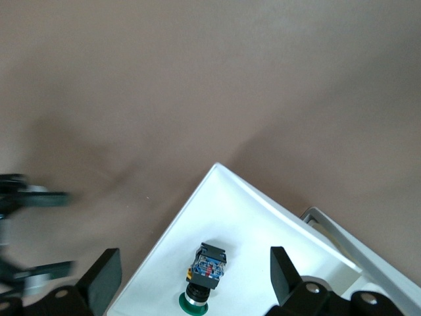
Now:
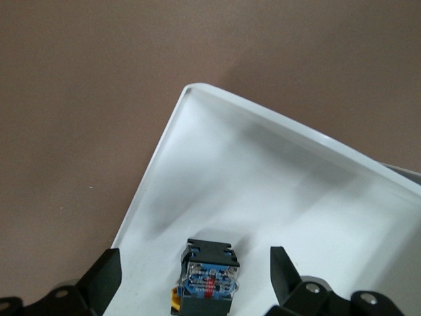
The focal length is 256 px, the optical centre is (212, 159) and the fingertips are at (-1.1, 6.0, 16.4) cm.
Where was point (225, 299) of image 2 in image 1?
[215, 279]
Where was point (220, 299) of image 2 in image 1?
[213, 278]
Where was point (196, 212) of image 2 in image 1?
[209, 230]
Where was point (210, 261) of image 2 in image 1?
[211, 256]
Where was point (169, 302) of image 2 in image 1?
[185, 274]
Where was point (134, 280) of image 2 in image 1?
[168, 259]
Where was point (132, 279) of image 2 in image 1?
[167, 258]
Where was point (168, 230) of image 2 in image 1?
[192, 236]
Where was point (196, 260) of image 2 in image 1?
[204, 255]
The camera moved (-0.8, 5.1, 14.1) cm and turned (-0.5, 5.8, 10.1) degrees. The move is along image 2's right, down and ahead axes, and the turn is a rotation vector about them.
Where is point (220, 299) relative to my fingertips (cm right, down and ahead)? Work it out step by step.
Same point in image 1: (213, 278)
Lens distortion: small, but the shift is too small to rely on once the turn is undone
Estimated depth ≈ 16.3 cm
Right of the camera = (x − centre x) × depth / focal length = (220 − 212) × 16.3 / 256 = 0.5 cm
Down from the camera = (y − centre y) × depth / focal length = (299 − 159) × 16.3 / 256 = 8.9 cm
From the fingertips = (right, down, depth) − fingertips = (0.5, 8.9, 16.3) − (-1.1, 6.0, 16.4) = (1.6, 2.9, -0.1) cm
Would closing now pinch that exact spot? no
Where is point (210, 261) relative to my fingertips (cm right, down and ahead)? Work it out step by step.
Same point in image 1: (211, 256)
Lens distortion: small
Without the rotation = (211, 256) rotated by (0.5, -5.8, -10.1) degrees = (202, 255)
Shift in x = 202 − 210 = -8 px, too small to triangulate
Estimated depth ≈ 16.6 cm
Right of the camera = (x − centre x) × depth / focal length = (210 − 212) × 16.6 / 256 = -0.1 cm
Down from the camera = (y − centre y) × depth / focal length = (261 − 159) × 16.6 / 256 = 6.6 cm
From the fingertips = (right, down, depth) − fingertips = (-0.1, 6.6, 16.6) − (-1.1, 6.0, 16.4) = (1.0, 0.6, 0.2) cm
Would closing now pinch that exact spot? yes
